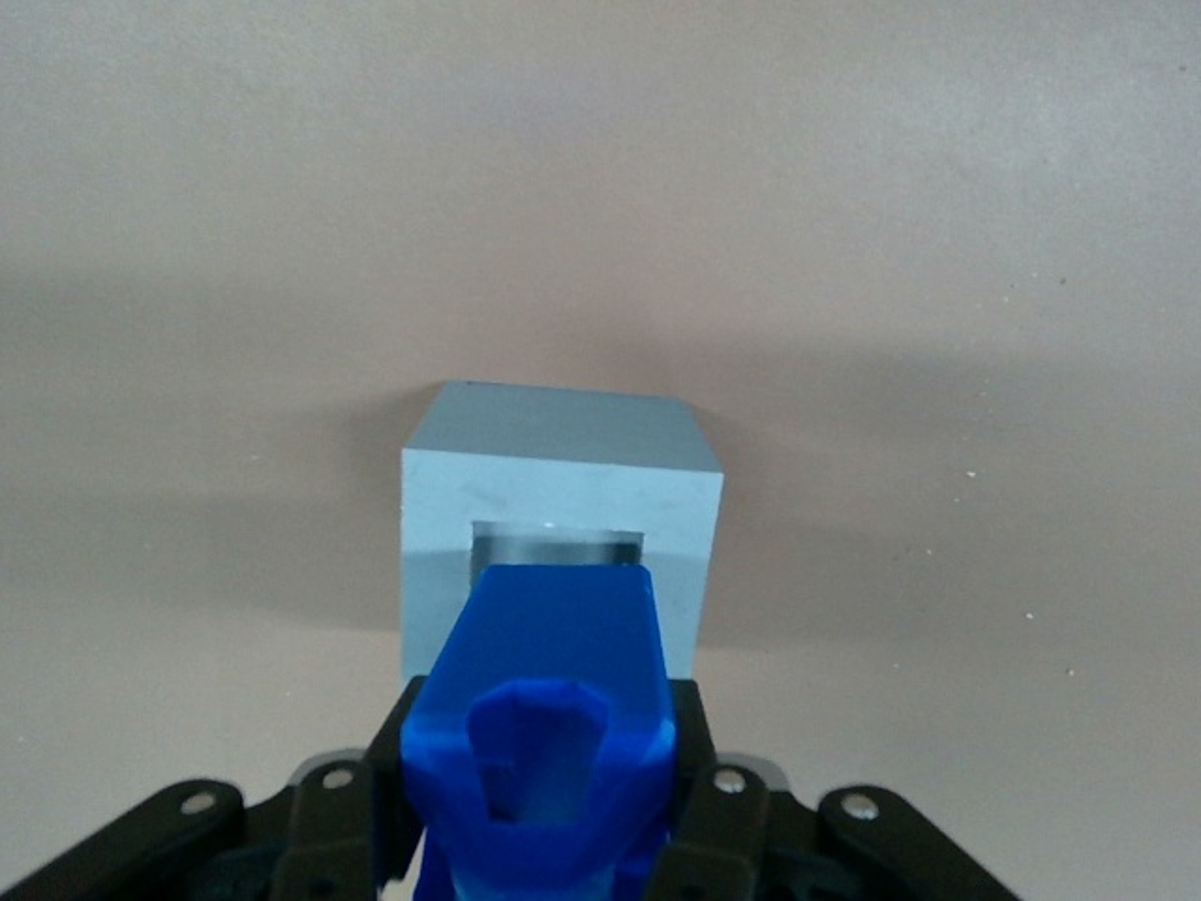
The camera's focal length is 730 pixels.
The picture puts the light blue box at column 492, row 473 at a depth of 7.9 in.
